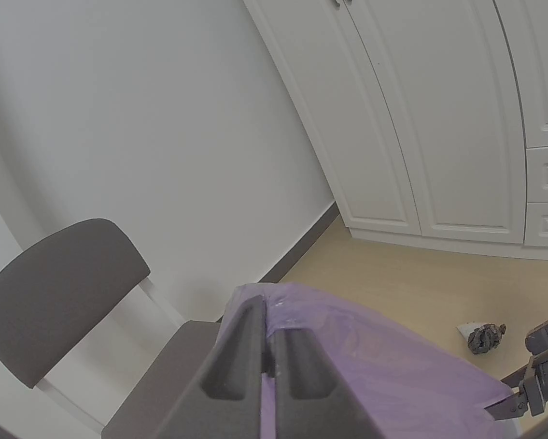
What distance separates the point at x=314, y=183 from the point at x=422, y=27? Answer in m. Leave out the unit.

0.981

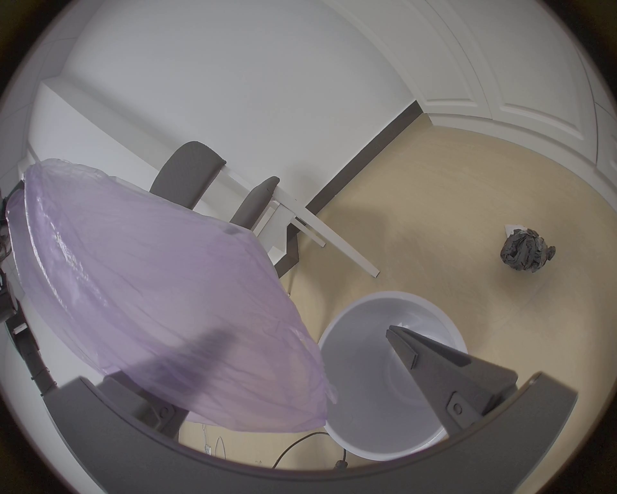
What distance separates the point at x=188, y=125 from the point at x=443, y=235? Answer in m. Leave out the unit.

1.277

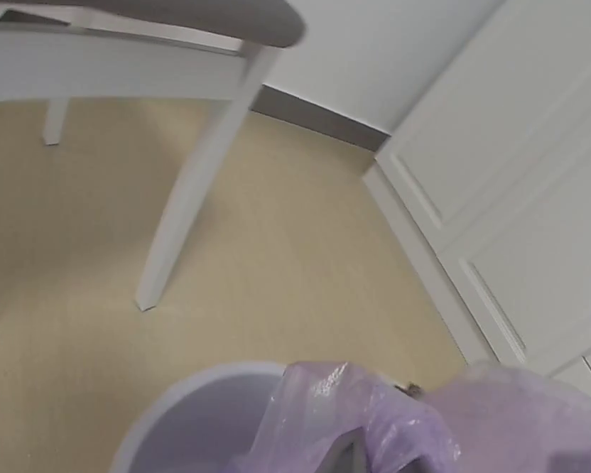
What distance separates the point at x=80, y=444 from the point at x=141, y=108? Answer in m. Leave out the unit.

0.725

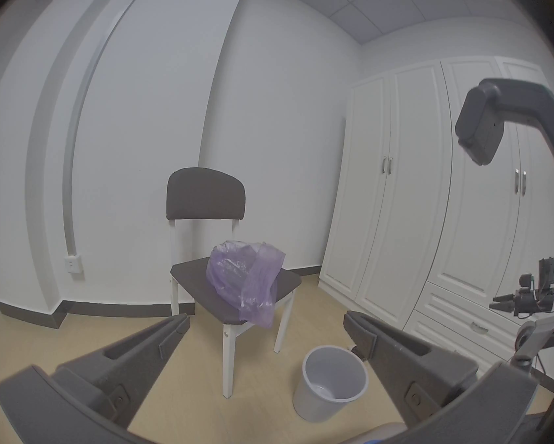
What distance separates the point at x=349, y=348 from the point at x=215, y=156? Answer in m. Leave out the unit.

1.396

